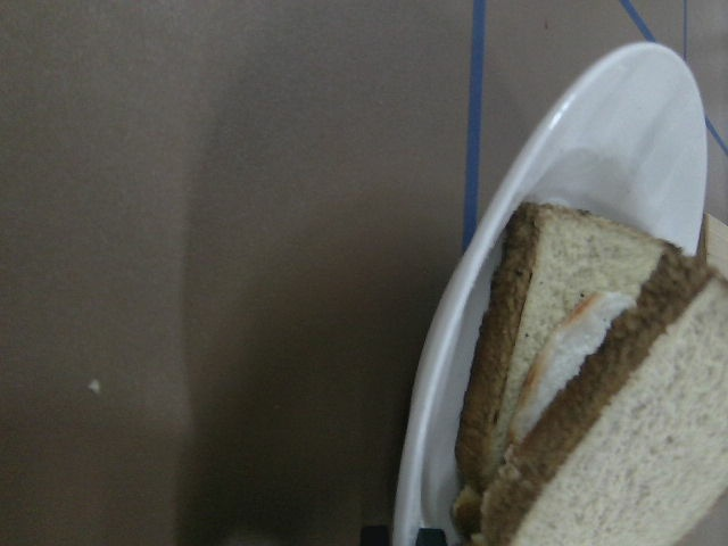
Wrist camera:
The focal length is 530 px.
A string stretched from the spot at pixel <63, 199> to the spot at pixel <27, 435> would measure 4.8 centimeters.
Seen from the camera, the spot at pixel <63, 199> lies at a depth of 10.9 centimeters.
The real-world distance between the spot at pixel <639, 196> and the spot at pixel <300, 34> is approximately 15.9 centimeters.
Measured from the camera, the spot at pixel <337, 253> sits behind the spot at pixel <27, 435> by 6.2 centimeters.
